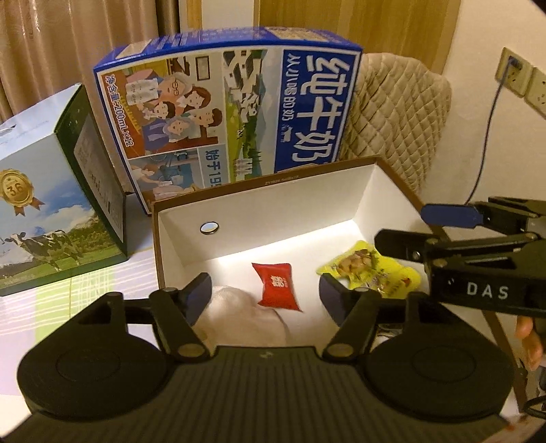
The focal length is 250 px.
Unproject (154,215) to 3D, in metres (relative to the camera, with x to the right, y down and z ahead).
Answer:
(-0.094, -0.001, 0.199)

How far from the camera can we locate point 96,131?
25.5 cm

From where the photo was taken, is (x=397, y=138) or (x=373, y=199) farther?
(x=397, y=138)

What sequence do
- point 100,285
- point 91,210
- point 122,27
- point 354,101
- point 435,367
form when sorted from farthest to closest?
point 122,27 > point 354,101 > point 100,285 > point 91,210 > point 435,367

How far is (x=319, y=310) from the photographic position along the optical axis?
0.269 meters

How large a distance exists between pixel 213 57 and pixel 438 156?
0.637 meters

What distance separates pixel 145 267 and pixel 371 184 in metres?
0.299

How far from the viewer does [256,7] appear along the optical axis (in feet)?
0.808

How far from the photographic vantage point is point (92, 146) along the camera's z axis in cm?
23.6

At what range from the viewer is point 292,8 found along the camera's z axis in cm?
25.5

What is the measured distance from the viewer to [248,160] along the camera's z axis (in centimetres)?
30.8

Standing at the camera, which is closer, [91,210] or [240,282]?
[91,210]

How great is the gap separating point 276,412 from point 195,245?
0.243 metres

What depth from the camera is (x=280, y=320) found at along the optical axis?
26.1 centimetres

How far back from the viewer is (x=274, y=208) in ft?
0.879

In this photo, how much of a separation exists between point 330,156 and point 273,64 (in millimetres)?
156

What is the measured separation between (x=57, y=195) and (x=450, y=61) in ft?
2.565

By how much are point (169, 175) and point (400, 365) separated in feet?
0.988

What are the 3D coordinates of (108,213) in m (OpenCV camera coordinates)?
(-0.186, -0.003, 0.258)

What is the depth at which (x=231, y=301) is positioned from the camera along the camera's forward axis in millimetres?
219

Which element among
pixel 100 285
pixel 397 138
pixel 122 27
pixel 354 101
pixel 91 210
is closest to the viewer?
pixel 91 210

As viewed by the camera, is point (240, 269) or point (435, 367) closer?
point (435, 367)

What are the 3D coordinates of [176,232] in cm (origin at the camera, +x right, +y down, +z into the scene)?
(-8.9, 1.6, 24.2)
